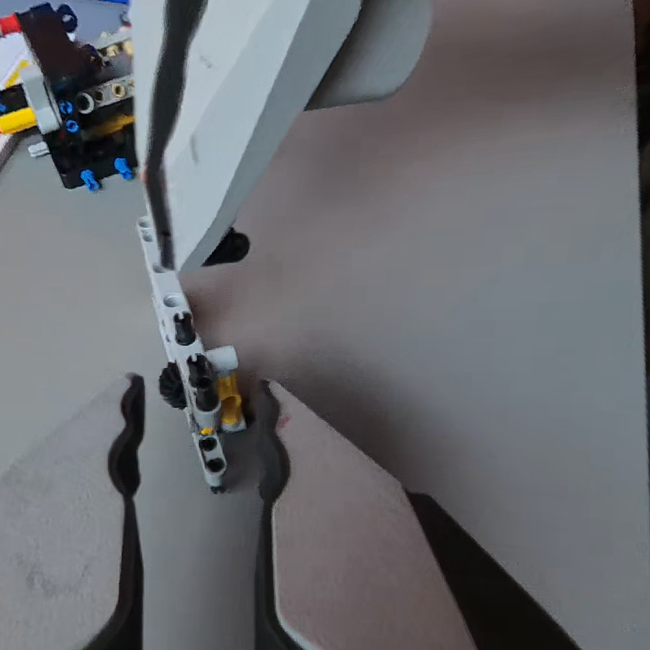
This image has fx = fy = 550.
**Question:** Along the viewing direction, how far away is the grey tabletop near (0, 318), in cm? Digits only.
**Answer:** 20.5

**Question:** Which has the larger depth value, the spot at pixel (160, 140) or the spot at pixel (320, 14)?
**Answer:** spot at pixel (160, 140)

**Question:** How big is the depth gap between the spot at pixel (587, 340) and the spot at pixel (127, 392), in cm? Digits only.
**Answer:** 12.3

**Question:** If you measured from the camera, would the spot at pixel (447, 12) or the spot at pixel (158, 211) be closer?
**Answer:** spot at pixel (158, 211)

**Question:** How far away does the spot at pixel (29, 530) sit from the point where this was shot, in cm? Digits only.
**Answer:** 7.4

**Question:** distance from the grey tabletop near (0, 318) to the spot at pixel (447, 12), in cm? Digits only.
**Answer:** 29.4

